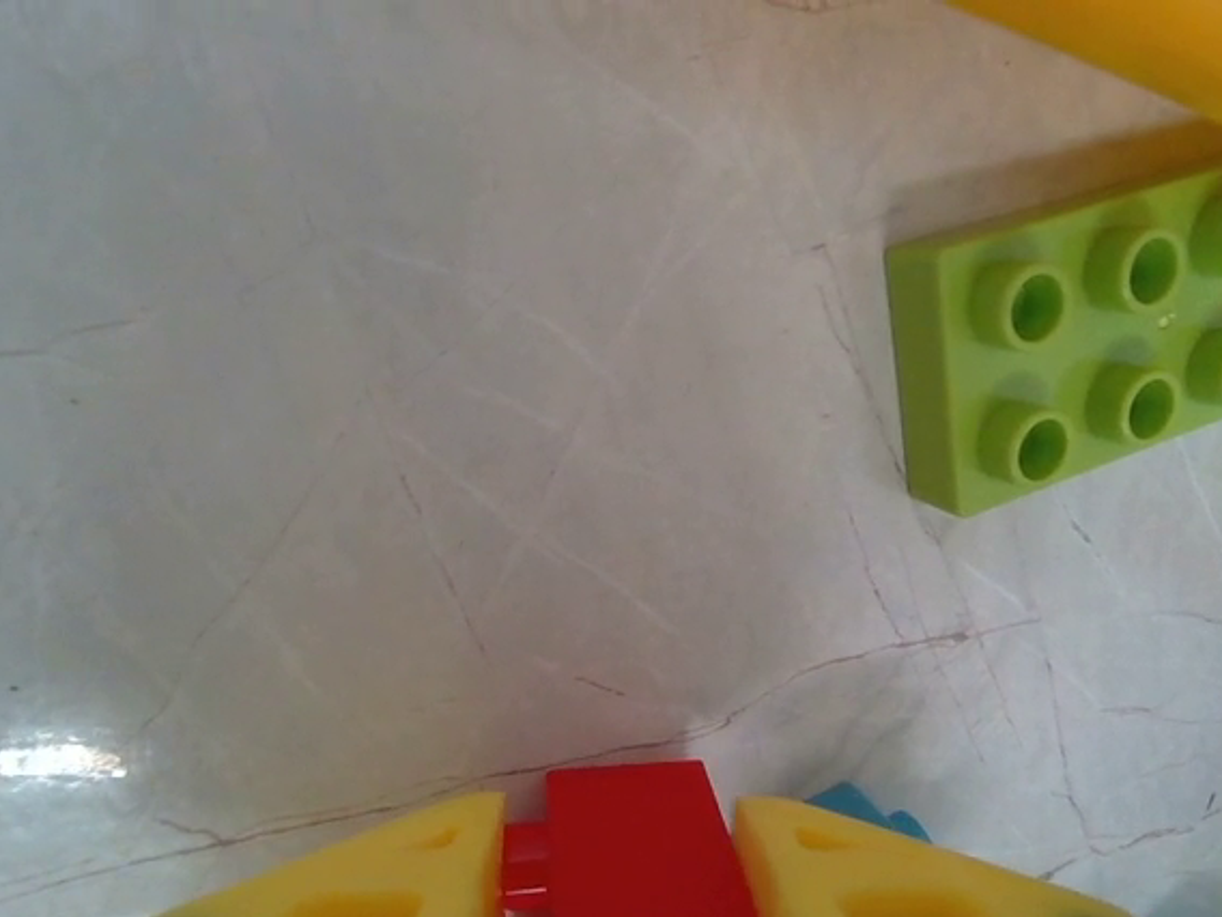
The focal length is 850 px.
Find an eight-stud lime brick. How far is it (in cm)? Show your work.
Location: (1078, 334)
Endpoints: (1084, 206), (1143, 446)
Size in pixels = √((1143 - 1084)² + (446 - 206)²) = 247 px
True size ≈ 2.9 cm
Distance from the camera = focal length · true size / size in pixels = 850 · 2.9 / 247 = 10.0 cm
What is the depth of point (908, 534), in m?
0.109
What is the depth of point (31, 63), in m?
0.067
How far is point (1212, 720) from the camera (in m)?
0.143
